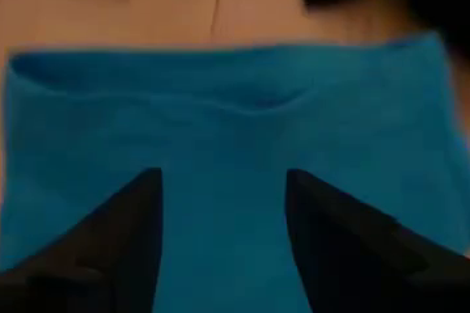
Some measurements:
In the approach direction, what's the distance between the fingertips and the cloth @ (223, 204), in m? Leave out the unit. 0.074
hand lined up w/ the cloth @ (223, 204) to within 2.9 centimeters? no
